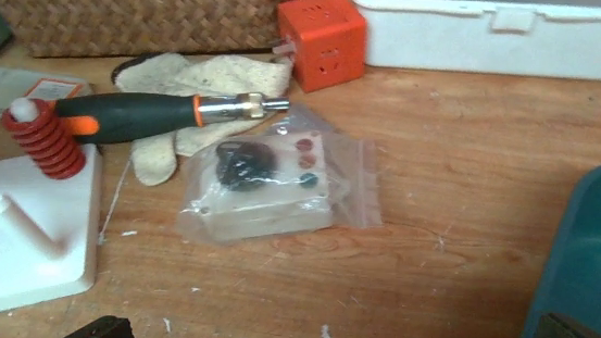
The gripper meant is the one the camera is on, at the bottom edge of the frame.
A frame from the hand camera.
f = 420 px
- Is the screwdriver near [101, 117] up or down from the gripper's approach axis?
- For pointing at the screwdriver near [101, 117], the required vertical shift in the gripper frame is down.
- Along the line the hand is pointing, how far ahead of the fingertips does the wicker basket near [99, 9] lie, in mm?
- Estimated 327 millimetres.
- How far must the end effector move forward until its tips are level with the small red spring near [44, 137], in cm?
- 18.2 centimetres forward.
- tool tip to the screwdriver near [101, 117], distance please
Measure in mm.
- 288 millimetres from the fingertips.
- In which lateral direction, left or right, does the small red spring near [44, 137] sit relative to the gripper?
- Left, that's it.
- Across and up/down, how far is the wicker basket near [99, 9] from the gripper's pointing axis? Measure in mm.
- It's 210 millimetres to the left and 48 millimetres up in the gripper's frame.
